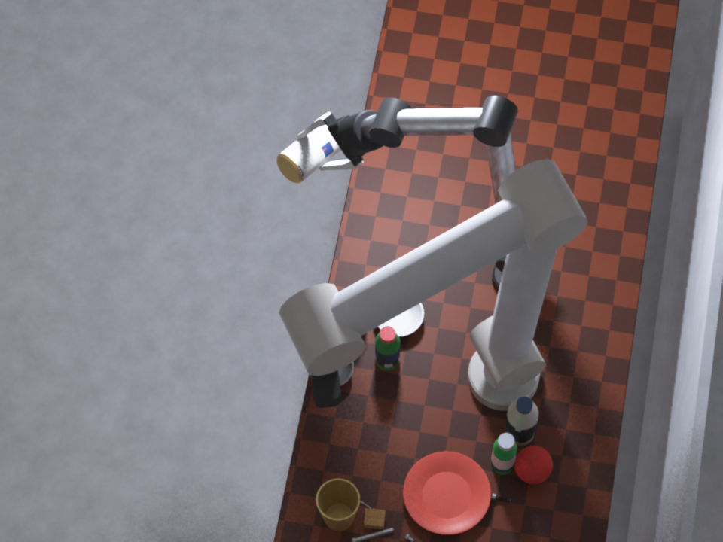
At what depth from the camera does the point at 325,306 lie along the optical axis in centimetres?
316.2

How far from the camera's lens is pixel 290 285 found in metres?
4.817

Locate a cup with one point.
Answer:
(338, 503)

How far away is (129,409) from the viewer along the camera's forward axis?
15.366 ft

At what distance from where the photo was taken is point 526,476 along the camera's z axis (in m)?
3.656

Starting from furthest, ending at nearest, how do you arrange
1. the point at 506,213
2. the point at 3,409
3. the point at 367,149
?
the point at 3,409 → the point at 367,149 → the point at 506,213

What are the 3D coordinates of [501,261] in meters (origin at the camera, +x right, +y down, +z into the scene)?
(0.265, -0.018, 3.740)

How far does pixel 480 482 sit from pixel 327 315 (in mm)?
681

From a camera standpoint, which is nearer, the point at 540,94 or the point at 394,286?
the point at 394,286

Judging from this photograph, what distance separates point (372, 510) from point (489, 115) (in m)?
0.803

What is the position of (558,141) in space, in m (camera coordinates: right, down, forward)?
(0.398, -0.263, 4.009)

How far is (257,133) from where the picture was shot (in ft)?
16.396

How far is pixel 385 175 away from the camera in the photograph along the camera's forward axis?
3979 mm

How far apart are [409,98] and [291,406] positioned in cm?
95.8

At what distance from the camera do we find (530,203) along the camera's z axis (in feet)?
10.218

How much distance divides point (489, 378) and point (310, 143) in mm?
554

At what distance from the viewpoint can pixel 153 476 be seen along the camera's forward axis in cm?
461.2

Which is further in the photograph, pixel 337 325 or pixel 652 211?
pixel 652 211

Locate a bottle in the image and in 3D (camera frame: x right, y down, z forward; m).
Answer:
(522, 420), at (0.295, 0.274, 3.633)
